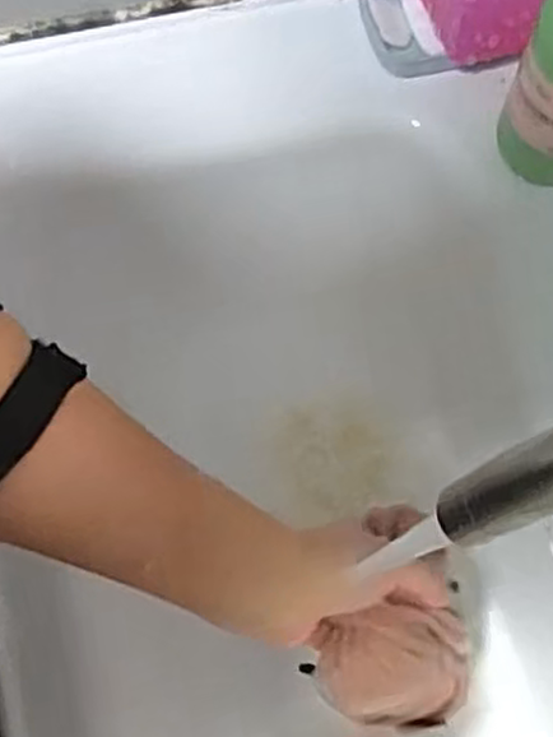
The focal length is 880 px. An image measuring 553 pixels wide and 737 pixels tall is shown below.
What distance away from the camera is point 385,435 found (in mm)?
684

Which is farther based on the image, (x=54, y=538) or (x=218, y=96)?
(x=218, y=96)

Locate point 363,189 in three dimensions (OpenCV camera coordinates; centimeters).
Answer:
(6.2, -12.5, 62.1)

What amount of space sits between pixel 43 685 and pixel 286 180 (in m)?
0.362

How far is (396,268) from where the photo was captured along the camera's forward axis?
64.5 cm

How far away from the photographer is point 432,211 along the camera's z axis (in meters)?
0.622

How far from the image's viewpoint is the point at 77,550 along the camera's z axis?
0.395 meters

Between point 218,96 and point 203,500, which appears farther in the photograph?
point 218,96

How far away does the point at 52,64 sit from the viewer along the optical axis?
2.044ft

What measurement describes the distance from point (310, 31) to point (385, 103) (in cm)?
7.7

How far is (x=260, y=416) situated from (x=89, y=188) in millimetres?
210

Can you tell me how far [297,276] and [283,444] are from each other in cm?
13.3

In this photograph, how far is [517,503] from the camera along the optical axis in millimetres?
252

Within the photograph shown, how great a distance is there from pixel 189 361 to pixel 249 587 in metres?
0.286

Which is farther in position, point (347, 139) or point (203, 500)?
point (347, 139)

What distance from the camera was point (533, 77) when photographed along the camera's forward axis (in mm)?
510

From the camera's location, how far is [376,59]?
0.609 metres

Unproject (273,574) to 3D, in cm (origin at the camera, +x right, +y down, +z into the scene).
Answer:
(-0.1, 9.9, 42.3)

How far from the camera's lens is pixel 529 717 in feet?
1.999

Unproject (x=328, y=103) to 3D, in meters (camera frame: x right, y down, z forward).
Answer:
(0.036, -0.180, 0.608)

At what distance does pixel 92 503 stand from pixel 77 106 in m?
0.339
